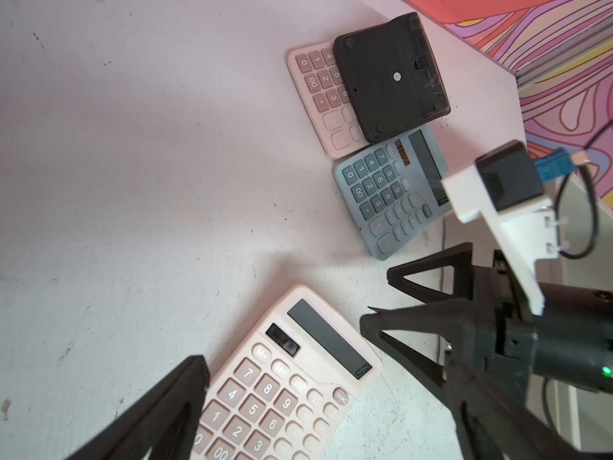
- How far is the loose blue calculator located at (389, 195) from my fingertips?
- ~244 millimetres
